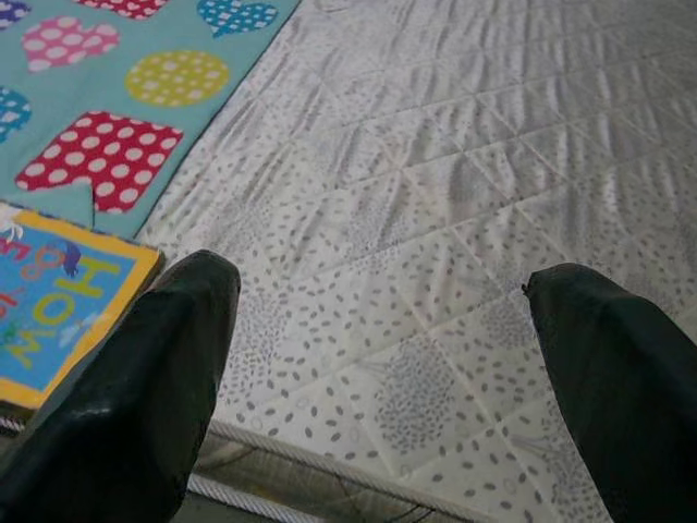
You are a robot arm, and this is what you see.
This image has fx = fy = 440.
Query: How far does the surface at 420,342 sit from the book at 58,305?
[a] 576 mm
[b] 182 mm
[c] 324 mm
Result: c
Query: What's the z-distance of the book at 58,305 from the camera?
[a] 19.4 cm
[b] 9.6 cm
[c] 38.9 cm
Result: c
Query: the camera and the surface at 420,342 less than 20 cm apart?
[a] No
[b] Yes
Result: a
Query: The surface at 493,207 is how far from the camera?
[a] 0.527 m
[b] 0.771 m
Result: a
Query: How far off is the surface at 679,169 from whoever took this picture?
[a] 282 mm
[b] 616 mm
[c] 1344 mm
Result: b
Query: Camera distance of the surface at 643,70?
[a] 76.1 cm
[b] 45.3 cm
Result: a
